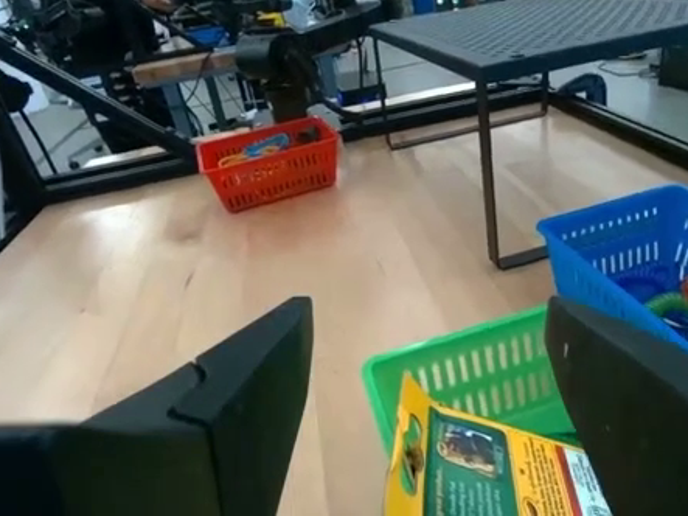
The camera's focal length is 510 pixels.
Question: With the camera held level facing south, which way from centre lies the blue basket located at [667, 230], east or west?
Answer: West.

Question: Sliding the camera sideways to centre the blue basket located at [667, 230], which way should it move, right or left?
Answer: Right.

